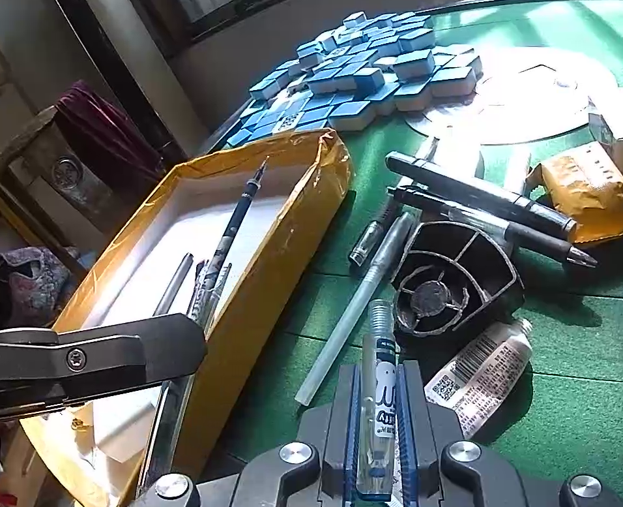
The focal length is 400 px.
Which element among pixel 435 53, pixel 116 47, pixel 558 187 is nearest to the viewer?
pixel 558 187

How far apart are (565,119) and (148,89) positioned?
1825 millimetres

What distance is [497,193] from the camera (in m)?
0.210

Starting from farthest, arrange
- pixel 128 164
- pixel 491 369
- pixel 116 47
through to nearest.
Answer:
pixel 116 47 → pixel 128 164 → pixel 491 369

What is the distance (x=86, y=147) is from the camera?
1028mm

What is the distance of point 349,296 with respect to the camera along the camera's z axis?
25.0cm

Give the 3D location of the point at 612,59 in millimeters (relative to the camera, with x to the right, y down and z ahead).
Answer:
(323, -226, 312)

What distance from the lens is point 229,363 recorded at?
0.700ft

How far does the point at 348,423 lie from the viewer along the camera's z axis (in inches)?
3.52

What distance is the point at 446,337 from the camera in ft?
0.563

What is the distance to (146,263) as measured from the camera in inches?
15.67

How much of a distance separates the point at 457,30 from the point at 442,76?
0.256 metres

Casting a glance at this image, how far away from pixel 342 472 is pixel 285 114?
474 mm

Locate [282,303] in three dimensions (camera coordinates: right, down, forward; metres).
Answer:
(-0.018, 0.031, 0.251)

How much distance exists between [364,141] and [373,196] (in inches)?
3.89

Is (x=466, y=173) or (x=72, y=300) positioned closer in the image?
(x=466, y=173)

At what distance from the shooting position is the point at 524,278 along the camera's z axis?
198 millimetres

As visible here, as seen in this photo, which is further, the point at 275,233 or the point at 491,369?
the point at 275,233

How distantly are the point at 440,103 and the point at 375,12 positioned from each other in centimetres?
123.4

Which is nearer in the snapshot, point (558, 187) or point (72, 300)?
point (558, 187)

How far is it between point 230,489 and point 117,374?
0.046 m

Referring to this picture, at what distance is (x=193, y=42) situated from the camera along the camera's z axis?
5.725ft

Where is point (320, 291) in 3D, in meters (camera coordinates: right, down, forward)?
(0.006, 0.025, 0.265)
